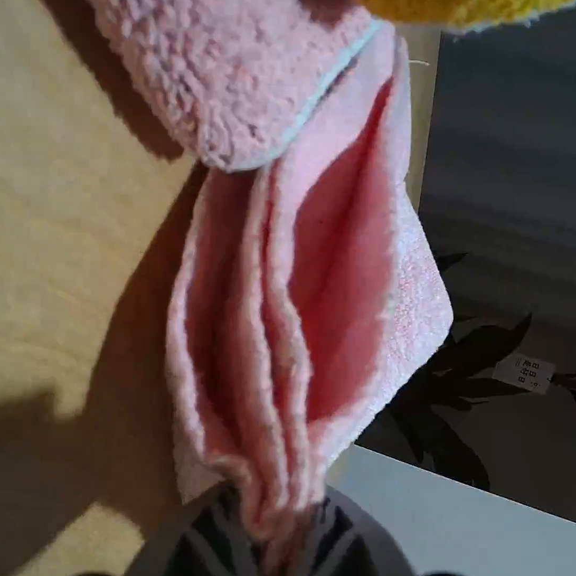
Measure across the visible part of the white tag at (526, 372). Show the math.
Actual size ≈ 12.1 cm
Endpoints: (499, 362), (550, 381)
Size in pixels = √((550 − 499)² + (381 − 362)²) = 54 px
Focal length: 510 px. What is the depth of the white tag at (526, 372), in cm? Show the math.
Depth = focal length × actual size / size in pixels = 510 × 12.1 / 54 = 114.3 cm
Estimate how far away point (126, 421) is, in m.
0.120
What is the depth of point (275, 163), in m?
0.115
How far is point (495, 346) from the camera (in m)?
1.107
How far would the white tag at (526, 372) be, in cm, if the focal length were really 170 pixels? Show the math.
Depth = focal length × actual size / size in pixels = 170 × 12.1 / 54 = 38.1 cm
